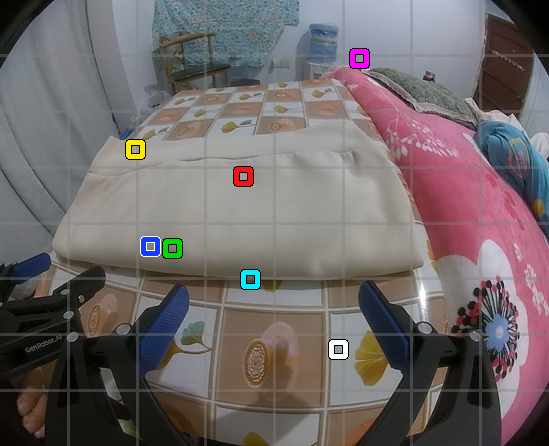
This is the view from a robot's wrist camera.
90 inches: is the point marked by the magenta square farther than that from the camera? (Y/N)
N
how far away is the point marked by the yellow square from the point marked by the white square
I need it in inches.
They're about 15.7 inches apart.
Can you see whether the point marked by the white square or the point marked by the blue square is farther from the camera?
The more distant is the point marked by the blue square.
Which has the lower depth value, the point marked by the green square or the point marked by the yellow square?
It's the point marked by the green square.
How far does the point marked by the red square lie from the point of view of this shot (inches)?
Around 9.1 inches.
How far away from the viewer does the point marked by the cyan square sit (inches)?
The point marked by the cyan square sits about 8.2 inches away.
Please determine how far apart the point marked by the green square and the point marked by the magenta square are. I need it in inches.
Somewhere around 83.3 inches.
